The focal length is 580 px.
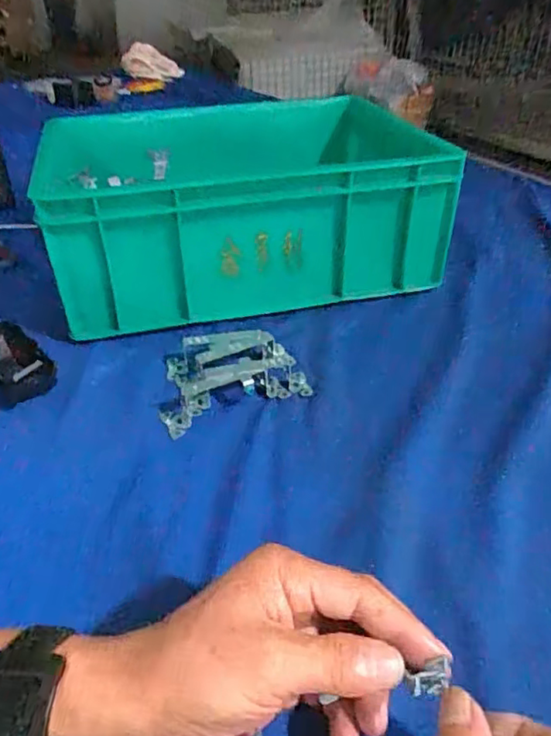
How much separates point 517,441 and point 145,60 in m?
1.558

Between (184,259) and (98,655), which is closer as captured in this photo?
(98,655)

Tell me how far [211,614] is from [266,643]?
1.05 inches

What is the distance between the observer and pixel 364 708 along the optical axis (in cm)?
25.6

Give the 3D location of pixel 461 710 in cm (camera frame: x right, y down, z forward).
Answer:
(7.5, 13.7, 23.4)

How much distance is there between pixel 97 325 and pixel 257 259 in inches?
6.64

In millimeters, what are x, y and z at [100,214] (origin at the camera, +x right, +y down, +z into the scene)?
(-149, -131, 497)

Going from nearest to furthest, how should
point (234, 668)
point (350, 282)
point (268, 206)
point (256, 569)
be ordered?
point (234, 668) < point (256, 569) < point (268, 206) < point (350, 282)

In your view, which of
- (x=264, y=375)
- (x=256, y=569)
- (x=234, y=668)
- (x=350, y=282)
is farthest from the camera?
(x=350, y=282)

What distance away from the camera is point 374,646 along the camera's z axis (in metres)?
0.255

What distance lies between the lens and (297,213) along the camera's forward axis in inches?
21.70

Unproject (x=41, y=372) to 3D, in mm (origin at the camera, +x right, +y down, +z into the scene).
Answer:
(-201, 4, 502)

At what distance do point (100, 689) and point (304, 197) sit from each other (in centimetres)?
42.9

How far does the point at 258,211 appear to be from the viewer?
0.540 m

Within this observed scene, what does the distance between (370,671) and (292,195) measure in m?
0.407

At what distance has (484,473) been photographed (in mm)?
524

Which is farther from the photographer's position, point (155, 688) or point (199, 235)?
point (199, 235)

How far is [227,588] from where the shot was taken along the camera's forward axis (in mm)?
256

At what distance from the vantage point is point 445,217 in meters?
0.597

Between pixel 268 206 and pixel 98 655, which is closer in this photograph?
pixel 98 655

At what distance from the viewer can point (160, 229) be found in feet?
1.738

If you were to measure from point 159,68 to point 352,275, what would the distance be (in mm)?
1355

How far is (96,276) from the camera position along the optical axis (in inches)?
21.29
